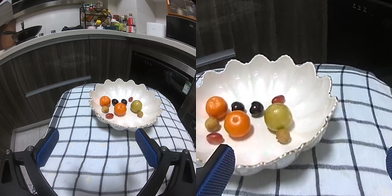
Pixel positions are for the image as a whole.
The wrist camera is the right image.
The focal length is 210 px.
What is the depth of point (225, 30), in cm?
72.5
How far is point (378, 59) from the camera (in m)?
0.67
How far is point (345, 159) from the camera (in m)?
0.31
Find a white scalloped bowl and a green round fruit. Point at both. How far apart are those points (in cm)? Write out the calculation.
White scalloped bowl: pixel (308, 87), depth ~ 41.3 cm
Green round fruit: pixel (277, 117), depth ~ 33.9 cm
Gap across the image ~ 6.9 cm
Depth gap = 41.3 - 33.9 = 7.4 cm
Straight-line distance = sqrt(gap across the image**2 + depth gap**2) = sqrt(6.9**2 + 7.4**2) = 10.1 cm
